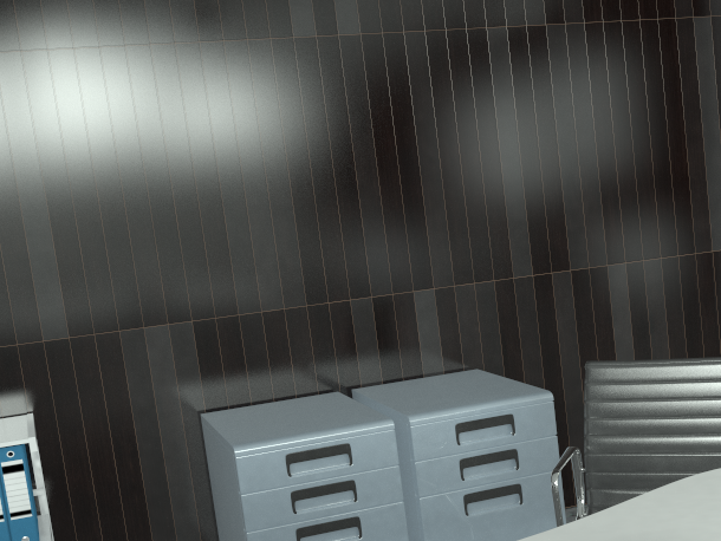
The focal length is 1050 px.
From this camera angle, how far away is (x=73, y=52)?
10.6ft

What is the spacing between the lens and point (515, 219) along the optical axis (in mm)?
3719

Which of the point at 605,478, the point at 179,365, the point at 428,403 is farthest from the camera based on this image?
the point at 179,365

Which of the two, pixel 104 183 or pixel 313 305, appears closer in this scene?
pixel 104 183

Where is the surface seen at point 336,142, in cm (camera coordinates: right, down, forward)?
(-8, -43, 351)

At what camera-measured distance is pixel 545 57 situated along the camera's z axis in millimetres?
3741

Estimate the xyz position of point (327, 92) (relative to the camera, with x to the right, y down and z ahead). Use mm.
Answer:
(-107, -588, 3496)

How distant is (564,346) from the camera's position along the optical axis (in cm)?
380

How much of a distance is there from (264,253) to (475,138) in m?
0.85

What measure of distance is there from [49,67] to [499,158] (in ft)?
5.00

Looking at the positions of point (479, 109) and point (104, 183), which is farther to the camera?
point (479, 109)

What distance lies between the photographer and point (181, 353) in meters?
3.37

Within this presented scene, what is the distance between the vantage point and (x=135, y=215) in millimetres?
3310

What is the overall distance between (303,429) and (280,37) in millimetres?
1300

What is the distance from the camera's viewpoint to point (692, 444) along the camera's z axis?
2561mm

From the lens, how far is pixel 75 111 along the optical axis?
3.25m

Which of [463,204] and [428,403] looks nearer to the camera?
[428,403]

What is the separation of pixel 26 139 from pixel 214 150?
571 millimetres

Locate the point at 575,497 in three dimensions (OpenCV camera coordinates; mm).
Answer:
(800, 848, 3867)

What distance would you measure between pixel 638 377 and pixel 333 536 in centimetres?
99

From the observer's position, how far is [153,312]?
3.34m

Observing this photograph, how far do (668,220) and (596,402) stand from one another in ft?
4.82

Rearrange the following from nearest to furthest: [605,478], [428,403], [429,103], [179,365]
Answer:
[605,478] → [428,403] → [179,365] → [429,103]
